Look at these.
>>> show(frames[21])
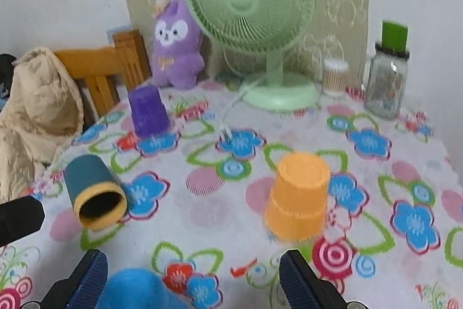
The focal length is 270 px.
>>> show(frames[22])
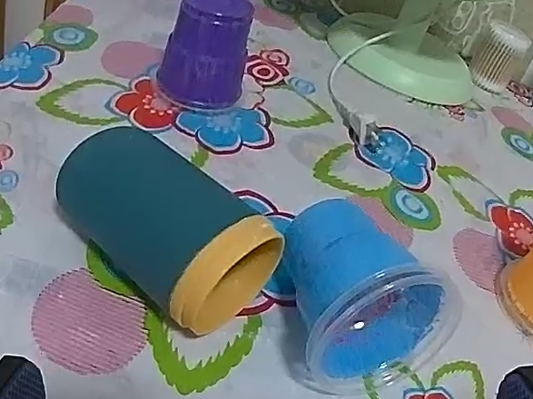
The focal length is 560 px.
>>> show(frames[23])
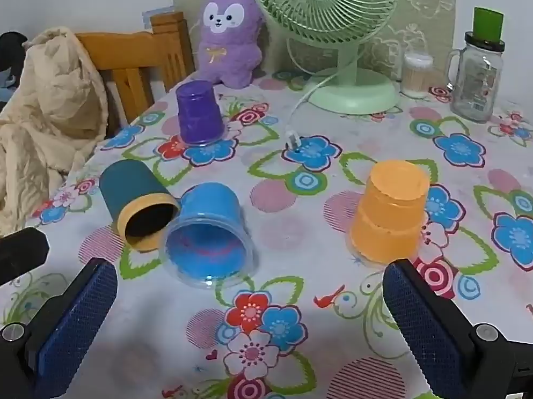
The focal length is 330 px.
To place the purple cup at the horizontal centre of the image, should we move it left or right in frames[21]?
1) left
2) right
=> 2
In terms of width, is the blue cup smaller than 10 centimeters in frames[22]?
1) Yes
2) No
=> 1
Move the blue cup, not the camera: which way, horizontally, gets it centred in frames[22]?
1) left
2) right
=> 1
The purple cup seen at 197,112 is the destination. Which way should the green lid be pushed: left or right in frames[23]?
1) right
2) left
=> 2
